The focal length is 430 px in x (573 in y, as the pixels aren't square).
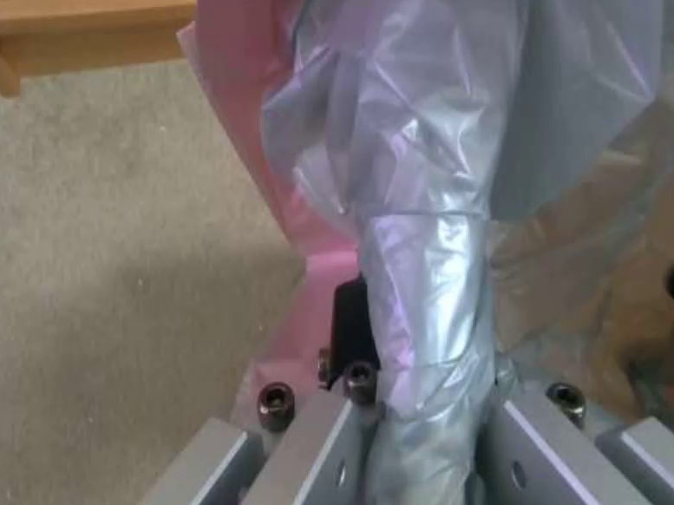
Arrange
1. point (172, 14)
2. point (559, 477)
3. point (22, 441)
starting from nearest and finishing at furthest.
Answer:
point (559, 477), point (22, 441), point (172, 14)

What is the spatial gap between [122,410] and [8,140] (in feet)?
0.742

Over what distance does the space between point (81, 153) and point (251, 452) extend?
0.416 meters

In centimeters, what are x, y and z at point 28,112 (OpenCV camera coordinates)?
(-29.7, -10.1, 42.2)

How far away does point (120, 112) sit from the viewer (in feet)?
1.428

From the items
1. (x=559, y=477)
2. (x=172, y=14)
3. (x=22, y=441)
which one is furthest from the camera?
(x=172, y=14)

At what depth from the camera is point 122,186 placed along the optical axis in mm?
417

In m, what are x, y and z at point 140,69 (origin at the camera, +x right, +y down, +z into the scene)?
(-0.201, -0.141, 0.448)

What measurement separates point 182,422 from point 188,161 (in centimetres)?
18.8

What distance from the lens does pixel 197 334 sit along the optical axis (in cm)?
39.0

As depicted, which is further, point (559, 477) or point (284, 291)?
point (284, 291)

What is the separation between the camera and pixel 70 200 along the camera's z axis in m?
0.408

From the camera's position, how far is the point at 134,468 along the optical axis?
13.90 inches

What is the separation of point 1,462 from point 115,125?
24.0 centimetres

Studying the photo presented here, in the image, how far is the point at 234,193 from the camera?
431 mm

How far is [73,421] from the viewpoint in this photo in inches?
14.13

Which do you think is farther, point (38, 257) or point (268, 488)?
point (38, 257)

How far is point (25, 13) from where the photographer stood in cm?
37.3

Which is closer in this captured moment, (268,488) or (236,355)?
(268,488)

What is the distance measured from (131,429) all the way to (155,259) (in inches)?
4.51

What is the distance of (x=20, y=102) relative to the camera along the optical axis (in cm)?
42.3

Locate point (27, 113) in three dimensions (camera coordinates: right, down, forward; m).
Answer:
(-0.297, -0.100, 0.422)

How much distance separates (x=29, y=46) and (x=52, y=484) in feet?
0.960
